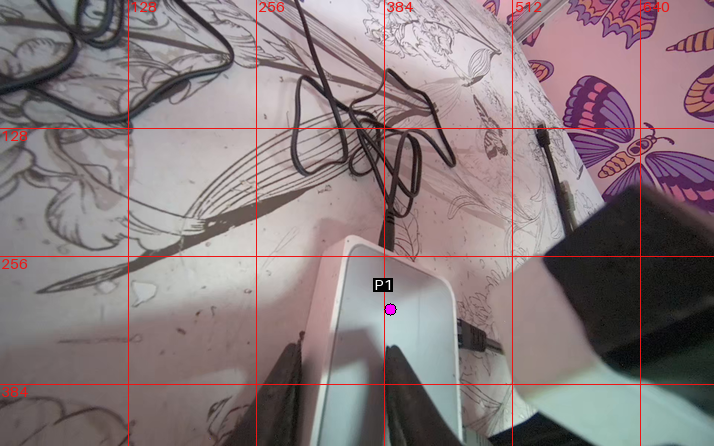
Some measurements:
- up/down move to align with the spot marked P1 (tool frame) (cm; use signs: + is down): -1.1
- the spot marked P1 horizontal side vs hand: right
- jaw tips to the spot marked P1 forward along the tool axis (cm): 1.4
